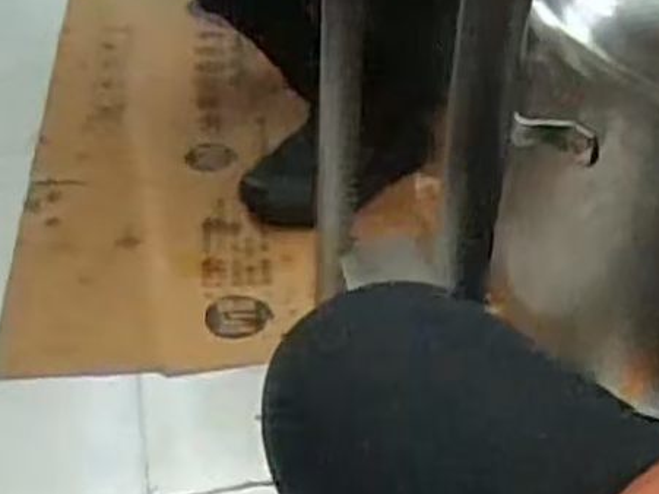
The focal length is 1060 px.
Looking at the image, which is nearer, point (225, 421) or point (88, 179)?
point (225, 421)

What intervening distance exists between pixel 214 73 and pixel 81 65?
0.622 feet

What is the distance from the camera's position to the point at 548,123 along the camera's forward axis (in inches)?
31.68

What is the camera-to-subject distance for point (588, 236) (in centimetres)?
87.9

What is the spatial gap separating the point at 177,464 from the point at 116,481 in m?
0.06

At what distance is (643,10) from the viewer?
0.89 m

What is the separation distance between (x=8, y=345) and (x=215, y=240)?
25.6 centimetres

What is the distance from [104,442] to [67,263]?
0.772 feet

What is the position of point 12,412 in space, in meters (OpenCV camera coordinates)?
(-0.313, 0.164, 1.077)

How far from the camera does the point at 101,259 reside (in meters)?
1.21

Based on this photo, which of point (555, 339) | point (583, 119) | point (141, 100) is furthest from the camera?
point (141, 100)

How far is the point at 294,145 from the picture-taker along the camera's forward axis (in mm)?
1332

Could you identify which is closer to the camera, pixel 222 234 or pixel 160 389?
pixel 160 389

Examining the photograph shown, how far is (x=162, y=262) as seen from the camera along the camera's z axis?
3.980ft

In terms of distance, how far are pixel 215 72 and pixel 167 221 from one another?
41.4cm

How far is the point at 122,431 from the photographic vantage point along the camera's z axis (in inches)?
42.29

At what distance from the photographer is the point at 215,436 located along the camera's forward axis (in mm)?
1079

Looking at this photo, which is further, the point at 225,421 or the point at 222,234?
the point at 222,234

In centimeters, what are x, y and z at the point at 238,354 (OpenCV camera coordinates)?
(-9.8, 11.7, 117.1)

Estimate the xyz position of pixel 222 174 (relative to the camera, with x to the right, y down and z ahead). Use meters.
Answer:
(-0.147, -0.101, 1.501)

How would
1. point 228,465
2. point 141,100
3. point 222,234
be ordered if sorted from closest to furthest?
1. point 228,465
2. point 222,234
3. point 141,100

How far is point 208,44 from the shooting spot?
1.62 meters

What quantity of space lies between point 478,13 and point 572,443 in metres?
0.40
